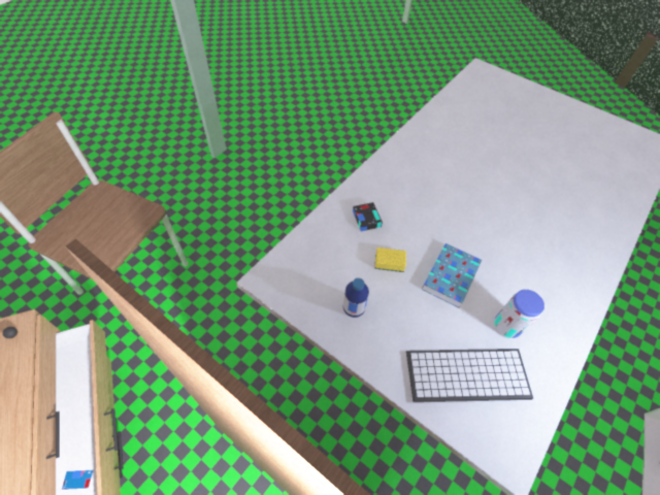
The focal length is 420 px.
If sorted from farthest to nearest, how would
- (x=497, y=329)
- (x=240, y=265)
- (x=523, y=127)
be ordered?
(x=240, y=265) → (x=523, y=127) → (x=497, y=329)

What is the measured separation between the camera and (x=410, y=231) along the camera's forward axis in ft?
4.387

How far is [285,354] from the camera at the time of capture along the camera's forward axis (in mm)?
2029

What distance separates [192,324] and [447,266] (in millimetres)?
1389

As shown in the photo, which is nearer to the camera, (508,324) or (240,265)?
(508,324)

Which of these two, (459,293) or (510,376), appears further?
(459,293)

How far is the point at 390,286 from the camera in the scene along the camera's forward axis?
122.0 cm

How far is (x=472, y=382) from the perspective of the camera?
1.051 m

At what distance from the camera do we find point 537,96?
177.2 cm

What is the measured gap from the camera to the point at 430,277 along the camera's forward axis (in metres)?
1.207

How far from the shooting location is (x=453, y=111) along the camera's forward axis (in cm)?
169.2

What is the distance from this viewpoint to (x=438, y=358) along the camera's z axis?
1.083 meters

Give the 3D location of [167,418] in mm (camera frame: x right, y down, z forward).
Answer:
(-715, 751, 1844)

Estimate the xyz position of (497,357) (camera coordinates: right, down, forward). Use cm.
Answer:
(43.7, 28.7, 109.4)

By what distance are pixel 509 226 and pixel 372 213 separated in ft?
1.481

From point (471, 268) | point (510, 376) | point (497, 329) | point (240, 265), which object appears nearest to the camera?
point (510, 376)

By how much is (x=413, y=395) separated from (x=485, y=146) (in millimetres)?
998

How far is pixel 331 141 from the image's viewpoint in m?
2.906

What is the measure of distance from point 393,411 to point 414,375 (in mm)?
939

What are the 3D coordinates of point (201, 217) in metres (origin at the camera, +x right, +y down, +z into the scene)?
(-0.762, -0.181, 2.489)

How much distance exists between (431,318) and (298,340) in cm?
103.9

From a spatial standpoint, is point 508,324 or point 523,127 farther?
point 523,127

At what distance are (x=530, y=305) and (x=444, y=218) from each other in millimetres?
431
